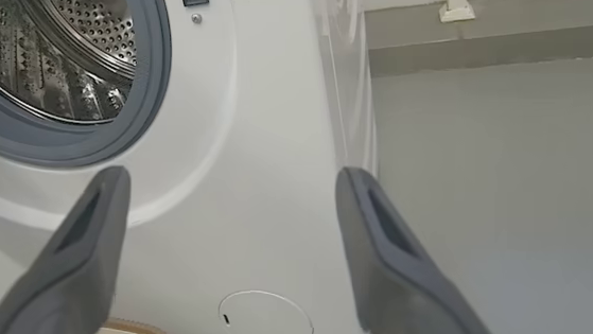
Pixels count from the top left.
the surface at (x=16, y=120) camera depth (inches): 21
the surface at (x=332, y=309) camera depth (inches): 22
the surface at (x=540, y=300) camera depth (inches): 26
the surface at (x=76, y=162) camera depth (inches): 20
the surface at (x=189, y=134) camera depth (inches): 18
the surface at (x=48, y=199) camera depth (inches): 22
